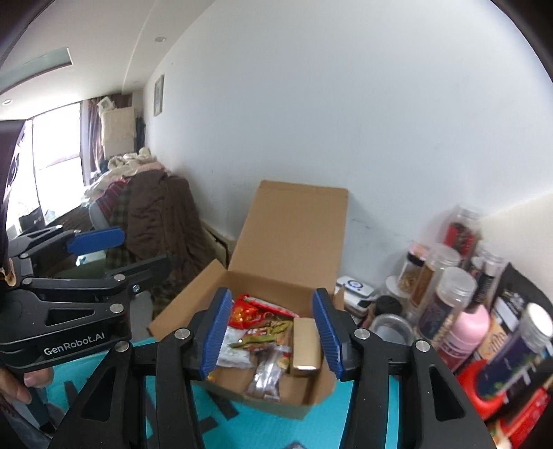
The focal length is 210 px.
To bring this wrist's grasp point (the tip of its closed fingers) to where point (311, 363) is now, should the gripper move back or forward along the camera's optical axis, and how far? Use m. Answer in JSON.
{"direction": "forward", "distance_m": 0.149}

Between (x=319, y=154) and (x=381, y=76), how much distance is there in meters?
0.260

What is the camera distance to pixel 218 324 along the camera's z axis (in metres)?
0.095

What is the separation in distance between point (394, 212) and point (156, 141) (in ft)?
6.989

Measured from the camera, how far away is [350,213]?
493 mm

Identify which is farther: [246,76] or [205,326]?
[246,76]

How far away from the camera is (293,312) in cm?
44.4

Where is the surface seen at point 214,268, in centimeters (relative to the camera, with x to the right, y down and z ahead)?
(-12.0, 6.7, 42.2)

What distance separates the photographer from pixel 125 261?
26.39 inches

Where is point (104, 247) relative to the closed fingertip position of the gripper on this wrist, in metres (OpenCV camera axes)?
(-0.150, -0.026, 0.015)

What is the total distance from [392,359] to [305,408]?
218 millimetres

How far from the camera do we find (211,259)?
0.932 metres

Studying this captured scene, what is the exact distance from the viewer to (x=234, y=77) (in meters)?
0.653

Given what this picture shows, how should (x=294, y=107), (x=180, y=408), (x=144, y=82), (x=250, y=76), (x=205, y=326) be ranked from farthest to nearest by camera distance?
1. (x=144, y=82)
2. (x=250, y=76)
3. (x=294, y=107)
4. (x=205, y=326)
5. (x=180, y=408)

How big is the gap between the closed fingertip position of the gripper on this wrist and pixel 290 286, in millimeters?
298

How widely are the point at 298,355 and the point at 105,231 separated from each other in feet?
0.987

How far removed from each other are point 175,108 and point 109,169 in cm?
107.1

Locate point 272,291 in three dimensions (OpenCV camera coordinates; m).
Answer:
(-0.001, 0.117, 0.438)

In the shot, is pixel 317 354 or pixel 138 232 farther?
pixel 138 232

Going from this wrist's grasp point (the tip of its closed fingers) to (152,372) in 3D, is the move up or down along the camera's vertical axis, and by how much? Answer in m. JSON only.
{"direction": "down", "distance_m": 0.019}

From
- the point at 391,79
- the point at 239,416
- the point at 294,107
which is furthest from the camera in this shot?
the point at 294,107

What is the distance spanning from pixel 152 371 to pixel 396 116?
19.81 inches

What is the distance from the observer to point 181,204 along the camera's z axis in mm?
831

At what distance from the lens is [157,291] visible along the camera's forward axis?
0.766 metres

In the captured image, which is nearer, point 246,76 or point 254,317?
point 254,317

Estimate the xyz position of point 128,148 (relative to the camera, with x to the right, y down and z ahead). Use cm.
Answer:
(-190.0, -114.4, 214.2)

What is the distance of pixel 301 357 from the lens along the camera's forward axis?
286mm
